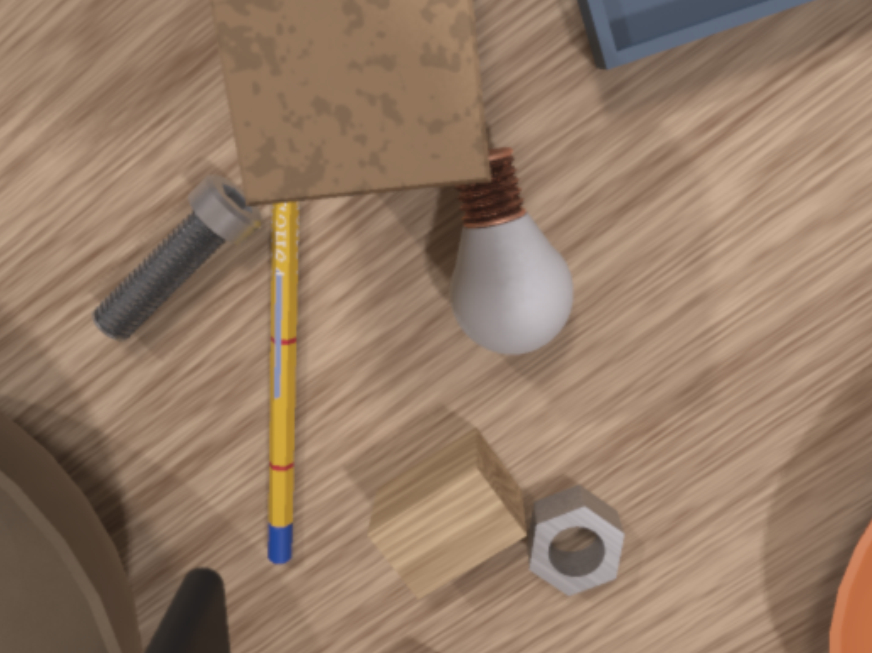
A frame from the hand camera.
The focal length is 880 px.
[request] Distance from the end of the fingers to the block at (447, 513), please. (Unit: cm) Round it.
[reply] It measures 14 cm.
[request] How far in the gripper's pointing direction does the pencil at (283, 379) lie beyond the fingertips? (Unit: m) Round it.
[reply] That'd be 0.15 m.
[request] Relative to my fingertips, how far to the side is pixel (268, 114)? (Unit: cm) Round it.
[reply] Looks like 4 cm to the left.
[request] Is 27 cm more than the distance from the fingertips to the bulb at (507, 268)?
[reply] Yes
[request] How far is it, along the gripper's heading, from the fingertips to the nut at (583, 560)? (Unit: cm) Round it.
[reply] Something like 15 cm.
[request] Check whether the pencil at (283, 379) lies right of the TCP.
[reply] No
